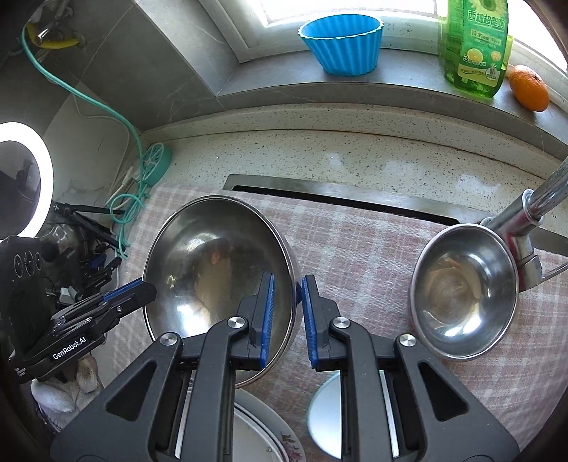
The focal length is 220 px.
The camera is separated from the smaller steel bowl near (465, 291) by 0.146 metres.
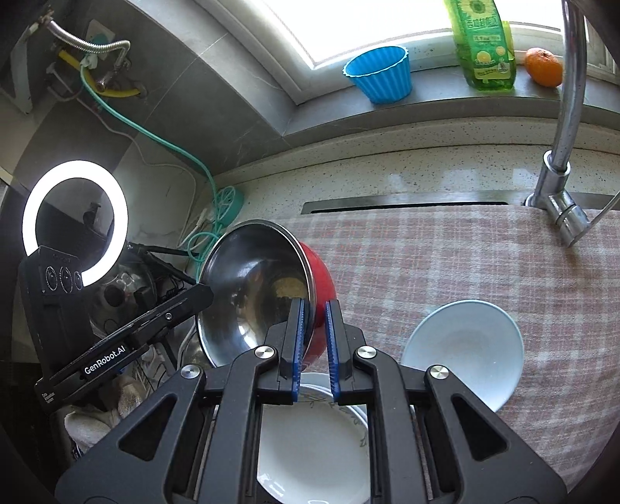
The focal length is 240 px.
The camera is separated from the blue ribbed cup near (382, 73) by 0.261 metres.
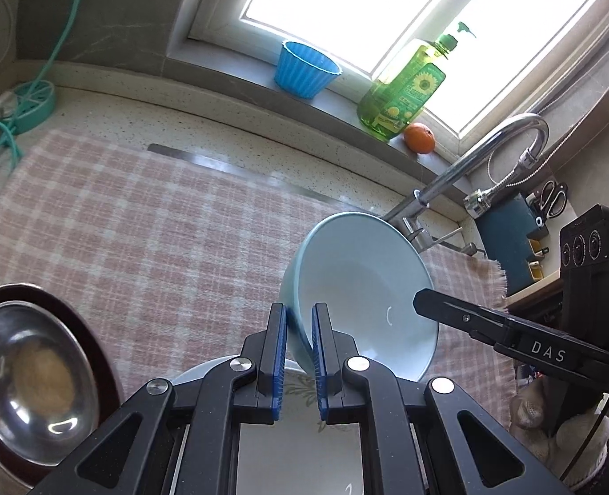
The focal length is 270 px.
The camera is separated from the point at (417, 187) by 0.570 metres.
